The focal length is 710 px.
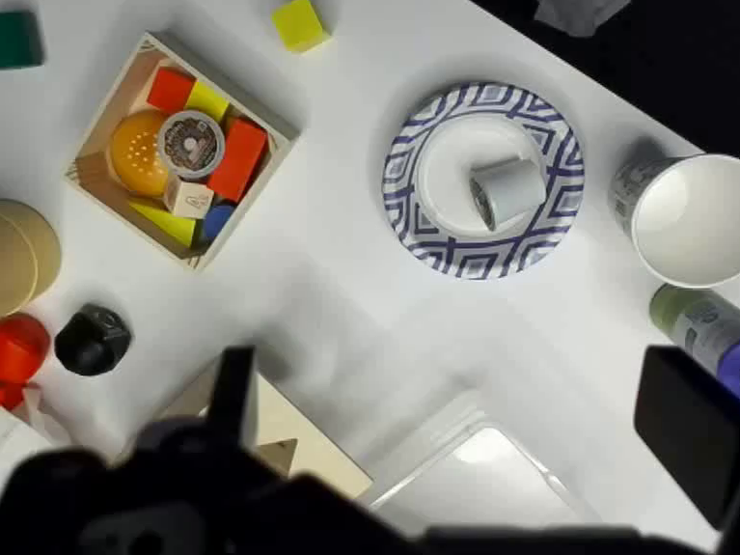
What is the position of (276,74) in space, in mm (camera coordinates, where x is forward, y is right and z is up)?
(570, -76, 163)

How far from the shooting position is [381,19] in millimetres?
558

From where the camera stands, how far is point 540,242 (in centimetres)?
56.5

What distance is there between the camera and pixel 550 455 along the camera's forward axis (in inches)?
25.98

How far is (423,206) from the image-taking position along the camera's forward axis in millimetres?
596

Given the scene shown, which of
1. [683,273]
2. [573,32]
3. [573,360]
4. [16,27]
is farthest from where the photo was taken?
[573,32]

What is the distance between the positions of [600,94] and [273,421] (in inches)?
14.02

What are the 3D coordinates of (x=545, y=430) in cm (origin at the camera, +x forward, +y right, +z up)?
(65.3, 15.8, -13.9)

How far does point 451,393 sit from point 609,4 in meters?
0.900

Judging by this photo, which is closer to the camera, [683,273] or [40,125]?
[683,273]

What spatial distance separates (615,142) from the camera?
58.1 cm

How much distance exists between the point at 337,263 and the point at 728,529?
1.737ft

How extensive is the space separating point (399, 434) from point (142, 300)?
0.875ft

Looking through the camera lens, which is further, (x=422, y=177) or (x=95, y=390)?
(x=95, y=390)

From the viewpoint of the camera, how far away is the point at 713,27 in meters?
1.283

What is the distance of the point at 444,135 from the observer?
1.889ft

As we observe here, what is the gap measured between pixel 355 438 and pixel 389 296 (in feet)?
0.469

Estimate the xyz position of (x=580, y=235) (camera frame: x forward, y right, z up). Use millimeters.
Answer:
(603, 173, 35)

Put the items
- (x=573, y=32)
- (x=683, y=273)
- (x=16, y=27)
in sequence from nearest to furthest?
(x=683, y=273), (x=16, y=27), (x=573, y=32)

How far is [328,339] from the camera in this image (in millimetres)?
634

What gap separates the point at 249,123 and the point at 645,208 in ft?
0.990

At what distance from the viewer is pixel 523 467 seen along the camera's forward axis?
0.665 metres

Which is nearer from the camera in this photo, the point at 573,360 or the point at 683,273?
the point at 683,273
